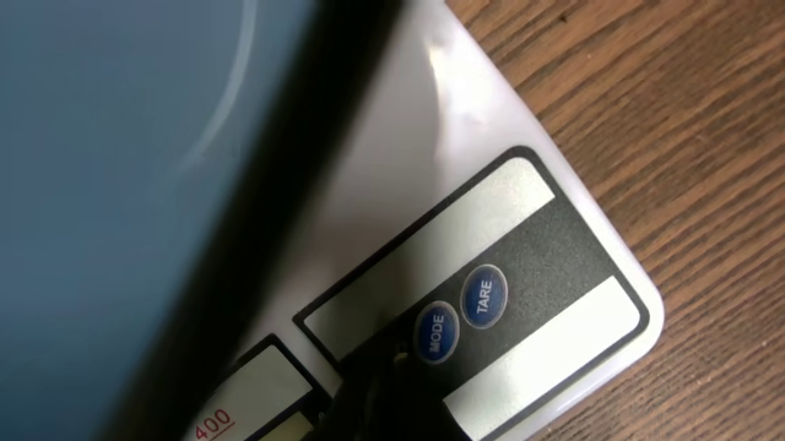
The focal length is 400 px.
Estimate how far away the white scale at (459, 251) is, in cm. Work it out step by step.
Physical span ≈ 8.6 cm
Edge pixels: (304, 216), (615, 375)
Apparent span = √((615 − 304)² + (375 − 216)²) = 349 px
Depth = focal length × physical span / apparent span = 400 × 8.6 / 349 = 9.9 cm
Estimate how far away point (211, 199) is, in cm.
9.8
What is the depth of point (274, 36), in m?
0.095
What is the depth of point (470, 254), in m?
0.093
